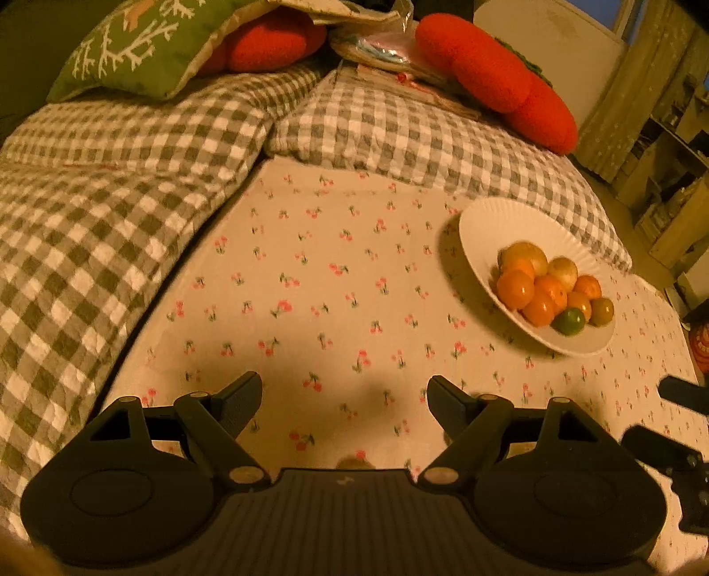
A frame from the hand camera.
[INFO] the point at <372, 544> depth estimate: 4 centimeters.
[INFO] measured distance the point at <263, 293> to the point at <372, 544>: 24 centimeters.
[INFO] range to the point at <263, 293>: 26 centimeters.
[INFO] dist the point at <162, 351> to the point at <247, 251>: 12 centimeters.
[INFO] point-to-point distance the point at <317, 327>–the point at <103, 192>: 23 centimeters.
